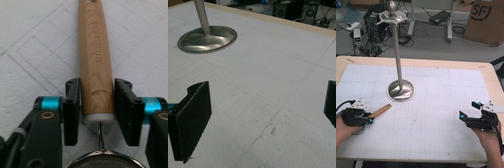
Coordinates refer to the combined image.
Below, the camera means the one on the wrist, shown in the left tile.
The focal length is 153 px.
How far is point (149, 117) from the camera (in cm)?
7.5
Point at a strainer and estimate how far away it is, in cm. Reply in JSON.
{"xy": [106, 158], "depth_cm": 7.6}
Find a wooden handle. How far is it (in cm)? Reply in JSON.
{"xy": [95, 52], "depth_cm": 9.6}
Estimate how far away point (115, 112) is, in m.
0.09
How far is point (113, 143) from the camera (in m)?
0.10
